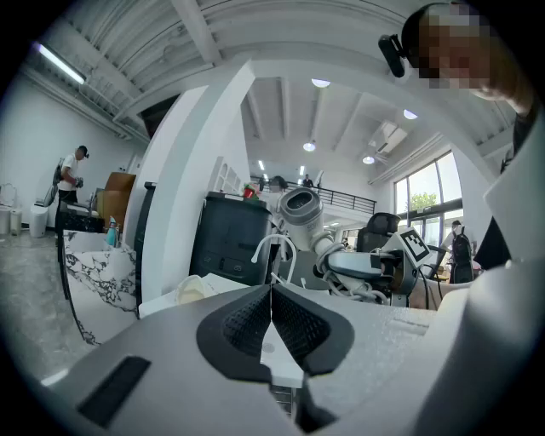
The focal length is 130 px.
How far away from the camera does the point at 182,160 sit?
623 mm

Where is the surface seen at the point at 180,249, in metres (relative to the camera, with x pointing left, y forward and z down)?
(0.551, 0.691, 0.187)

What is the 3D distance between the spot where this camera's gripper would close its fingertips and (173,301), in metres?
0.53

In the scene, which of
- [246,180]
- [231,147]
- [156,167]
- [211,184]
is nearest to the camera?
[156,167]

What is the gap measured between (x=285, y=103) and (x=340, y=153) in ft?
11.76

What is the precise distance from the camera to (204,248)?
2.803 feet

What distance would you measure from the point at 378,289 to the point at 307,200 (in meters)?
0.18

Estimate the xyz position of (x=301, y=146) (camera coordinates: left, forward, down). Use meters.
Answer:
(-1.538, 5.855, -3.658)

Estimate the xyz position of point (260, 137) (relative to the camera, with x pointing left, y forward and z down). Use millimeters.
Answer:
(519, 5942, -4178)

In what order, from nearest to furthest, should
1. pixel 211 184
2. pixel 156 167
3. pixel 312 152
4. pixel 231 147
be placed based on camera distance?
pixel 156 167
pixel 211 184
pixel 231 147
pixel 312 152

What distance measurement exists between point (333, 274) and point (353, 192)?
729.6cm

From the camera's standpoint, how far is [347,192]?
19.729 ft

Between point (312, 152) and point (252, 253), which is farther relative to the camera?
point (312, 152)

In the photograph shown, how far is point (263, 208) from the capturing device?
0.87m

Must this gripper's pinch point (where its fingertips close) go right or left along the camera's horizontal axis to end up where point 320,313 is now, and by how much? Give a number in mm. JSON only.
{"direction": "right", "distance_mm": 21}

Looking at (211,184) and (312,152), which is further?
(312,152)

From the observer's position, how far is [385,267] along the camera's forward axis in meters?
0.15

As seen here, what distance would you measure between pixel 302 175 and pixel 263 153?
7.779 feet

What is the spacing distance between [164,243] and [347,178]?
7.54 metres

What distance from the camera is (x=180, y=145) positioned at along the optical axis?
64.3 centimetres

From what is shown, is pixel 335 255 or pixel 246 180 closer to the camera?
pixel 335 255

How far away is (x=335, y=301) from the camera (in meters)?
0.07

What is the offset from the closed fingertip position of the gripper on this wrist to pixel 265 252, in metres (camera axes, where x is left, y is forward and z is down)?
(0.044, 0.796, 0.189)

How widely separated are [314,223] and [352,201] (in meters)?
7.17

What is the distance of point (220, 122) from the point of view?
76.8 cm

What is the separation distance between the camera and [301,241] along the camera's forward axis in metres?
0.23

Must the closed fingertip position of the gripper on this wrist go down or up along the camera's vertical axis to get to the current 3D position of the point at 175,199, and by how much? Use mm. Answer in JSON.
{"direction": "up", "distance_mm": 157}
